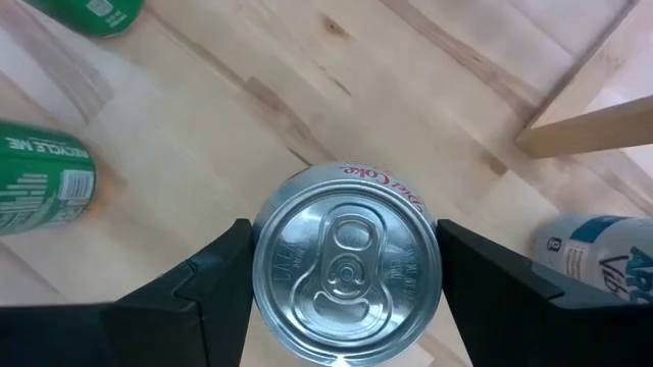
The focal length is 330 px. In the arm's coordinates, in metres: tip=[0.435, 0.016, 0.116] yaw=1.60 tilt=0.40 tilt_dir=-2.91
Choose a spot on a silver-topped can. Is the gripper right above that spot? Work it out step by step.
Silver-topped can: pixel (348, 270)
Where the gripper would land: (356, 237)
Error right in the picture ≈ -0.002 m
Error up in the picture ≈ -0.008 m
Picture right, in the arm's axes = (cos(yaw), sin(yaw)) = (cos(1.60), sin(1.60)) = (-0.029, 1.000)
Picture up, in the arm's axes = (-sin(yaw), cos(yaw)) = (-1.000, -0.029)
Move = error right × picture right + error up × picture up = -0.002 × (-0.029, 1.000) + (-0.008) × (-1.000, -0.029) = (0.008, -0.002) m
New position = tip + move = (0.435, 0.016) + (0.008, -0.002) = (0.443, 0.014) m
Distance to move = √(0.008² + (-0.002)²) = 0.008 m
Lined up (within 0.02 m)? 0.008 < 0.02, so yes
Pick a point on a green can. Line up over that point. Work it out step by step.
Green can: pixel (48, 174)
Where the gripper would land: (356, 237)
Error right in the picture ≈ -0.165 m
Error up in the picture ≈ 0.023 m
Picture right, in the arm's axes = (cos(yaw), sin(yaw)) = (cos(1.60), sin(1.60)) = (-0.029, 1.000)
Picture up, in the arm's axes = (-sin(yaw), cos(yaw)) = (-1.000, -0.029)
Move = error right × picture right + error up × picture up = -0.165 × (-0.029, 1.000) + 0.023 × (-1.000, -0.029) = (-0.018, -0.166) m
New position = tip + move = (0.435, 0.016) + (-0.018, -0.166) = (0.417, -0.150) m
Distance to move = √((-0.018)² + (-0.166)²) = 0.167 m
Lined up to begin with (within 0.02 m)? 0.167 ≥ 0.02, so no
